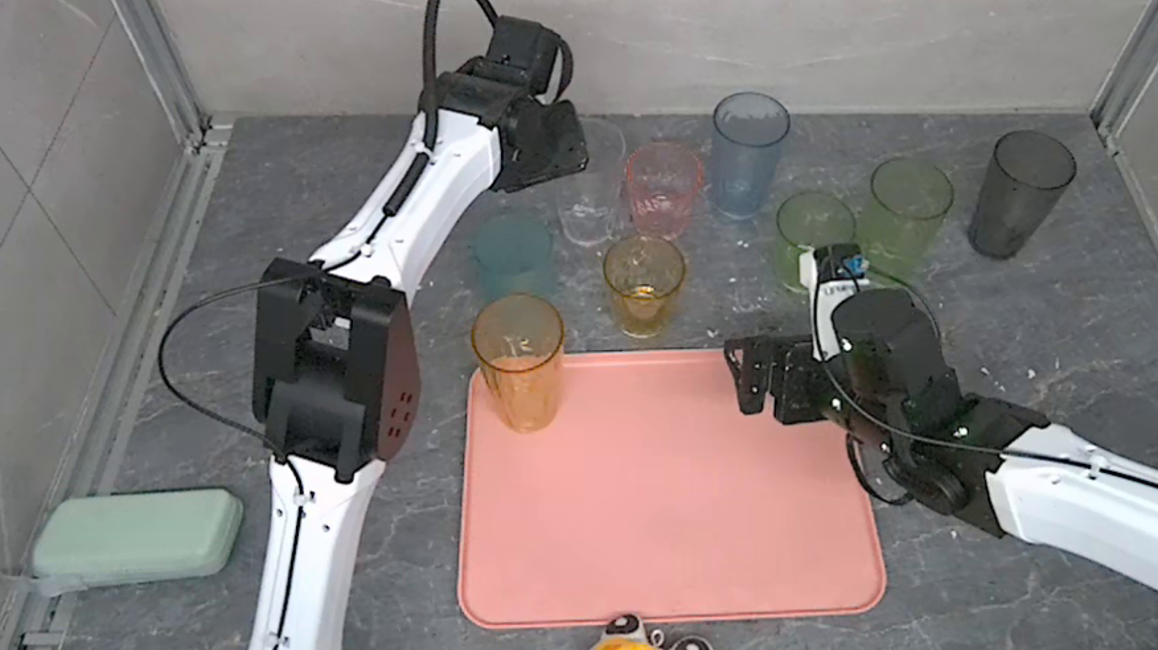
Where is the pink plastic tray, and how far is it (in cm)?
(648, 476), 92.7 cm
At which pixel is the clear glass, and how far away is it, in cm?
(586, 226), 109.4 cm
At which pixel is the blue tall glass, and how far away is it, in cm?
(748, 136), 103.4 cm
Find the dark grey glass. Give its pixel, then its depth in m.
(1030, 171), 1.005 m
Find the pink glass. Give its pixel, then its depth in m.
(664, 181), 1.109 m
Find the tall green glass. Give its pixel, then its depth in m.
(908, 204), 0.998 m
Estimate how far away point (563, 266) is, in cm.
109.0
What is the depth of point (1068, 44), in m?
1.203
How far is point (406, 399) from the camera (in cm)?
64.4
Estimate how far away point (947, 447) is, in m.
0.638
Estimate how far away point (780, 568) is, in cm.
87.0
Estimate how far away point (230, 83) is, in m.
1.219
